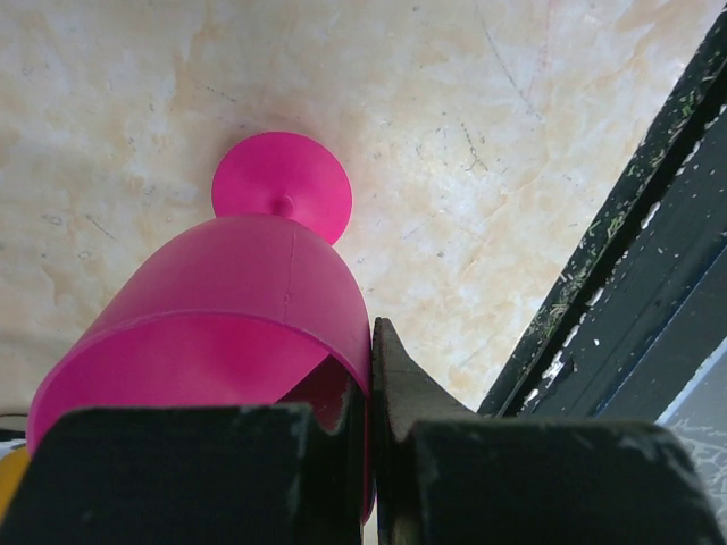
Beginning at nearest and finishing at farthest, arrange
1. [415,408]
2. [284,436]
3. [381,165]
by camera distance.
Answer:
[284,436]
[415,408]
[381,165]

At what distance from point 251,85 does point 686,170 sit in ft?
0.88

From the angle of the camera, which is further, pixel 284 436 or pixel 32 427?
pixel 32 427

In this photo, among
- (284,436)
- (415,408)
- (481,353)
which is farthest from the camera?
(481,353)

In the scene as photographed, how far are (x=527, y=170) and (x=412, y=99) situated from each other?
0.272ft

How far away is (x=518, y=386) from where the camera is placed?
34.5 centimetres

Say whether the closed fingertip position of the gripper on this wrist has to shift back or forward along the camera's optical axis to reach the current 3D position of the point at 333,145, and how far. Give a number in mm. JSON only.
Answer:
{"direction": "forward", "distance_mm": 101}

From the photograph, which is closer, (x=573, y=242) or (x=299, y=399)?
(x=299, y=399)

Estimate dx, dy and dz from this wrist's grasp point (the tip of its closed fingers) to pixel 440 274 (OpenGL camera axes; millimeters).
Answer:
(46, 19, -144)

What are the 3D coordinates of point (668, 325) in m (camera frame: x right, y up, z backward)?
(0.219, -0.038, -0.321)

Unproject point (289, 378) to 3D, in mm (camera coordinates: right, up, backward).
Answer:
(-28, -37, -156)

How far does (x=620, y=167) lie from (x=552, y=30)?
0.09 meters

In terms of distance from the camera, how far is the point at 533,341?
1.073ft

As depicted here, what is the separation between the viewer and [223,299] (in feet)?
0.30

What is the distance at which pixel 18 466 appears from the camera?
220mm

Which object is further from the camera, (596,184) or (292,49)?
(596,184)

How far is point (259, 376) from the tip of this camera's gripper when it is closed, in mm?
44

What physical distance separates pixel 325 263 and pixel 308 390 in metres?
0.05

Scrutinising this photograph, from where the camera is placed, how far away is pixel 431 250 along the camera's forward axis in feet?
0.93

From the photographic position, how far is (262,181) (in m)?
0.23

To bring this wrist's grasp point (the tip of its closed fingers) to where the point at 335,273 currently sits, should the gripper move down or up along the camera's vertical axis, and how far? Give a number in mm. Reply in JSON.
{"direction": "up", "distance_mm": 19}

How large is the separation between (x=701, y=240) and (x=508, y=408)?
18.2 cm

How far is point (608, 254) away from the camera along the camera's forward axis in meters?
0.30

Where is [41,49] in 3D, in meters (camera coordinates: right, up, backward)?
(-0.162, 0.110, -0.217)

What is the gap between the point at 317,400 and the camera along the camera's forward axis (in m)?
0.08

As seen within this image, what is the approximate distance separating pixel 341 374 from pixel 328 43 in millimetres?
192

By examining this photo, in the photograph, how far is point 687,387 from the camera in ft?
1.16
